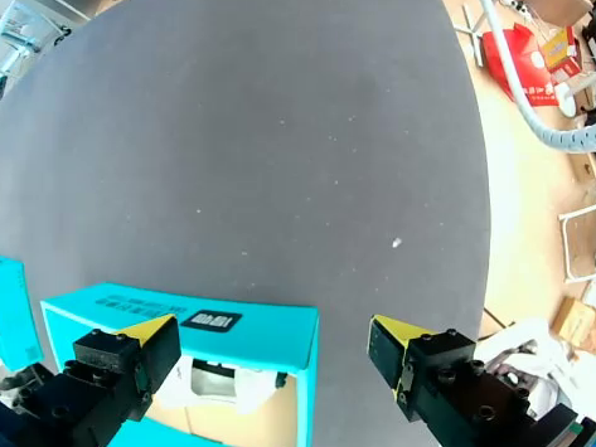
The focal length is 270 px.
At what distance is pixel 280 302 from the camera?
1.068 ft

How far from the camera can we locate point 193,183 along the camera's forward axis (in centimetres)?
33.7

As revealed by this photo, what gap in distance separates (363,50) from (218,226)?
30.8cm

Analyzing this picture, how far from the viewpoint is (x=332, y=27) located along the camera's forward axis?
30.3 cm

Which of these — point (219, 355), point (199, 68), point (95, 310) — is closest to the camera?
point (219, 355)

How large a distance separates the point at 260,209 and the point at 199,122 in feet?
0.50

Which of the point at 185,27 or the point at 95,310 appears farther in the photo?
the point at 185,27

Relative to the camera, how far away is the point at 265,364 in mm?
188

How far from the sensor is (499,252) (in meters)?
1.01

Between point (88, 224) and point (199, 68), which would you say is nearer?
point (199, 68)

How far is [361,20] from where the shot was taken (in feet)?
0.97

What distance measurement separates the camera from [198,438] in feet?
1.13

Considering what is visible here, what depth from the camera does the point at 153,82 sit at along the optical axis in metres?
0.34

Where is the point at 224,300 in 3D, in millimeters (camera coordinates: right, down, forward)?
(-96, 103, 336)

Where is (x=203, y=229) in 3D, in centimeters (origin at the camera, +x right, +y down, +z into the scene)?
(-12.4, 0.9, 33.7)

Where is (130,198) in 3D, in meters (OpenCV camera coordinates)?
(-0.258, -0.039, 0.353)

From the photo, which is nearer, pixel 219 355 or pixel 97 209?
pixel 219 355

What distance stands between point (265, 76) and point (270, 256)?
0.24 metres

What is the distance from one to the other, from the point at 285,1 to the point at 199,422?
2.342 ft

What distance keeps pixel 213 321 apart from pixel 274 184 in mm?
176

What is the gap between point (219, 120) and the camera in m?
0.33

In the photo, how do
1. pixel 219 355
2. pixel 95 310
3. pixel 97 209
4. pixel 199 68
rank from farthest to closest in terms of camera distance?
pixel 97 209, pixel 199 68, pixel 95 310, pixel 219 355

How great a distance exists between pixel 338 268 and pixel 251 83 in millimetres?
267
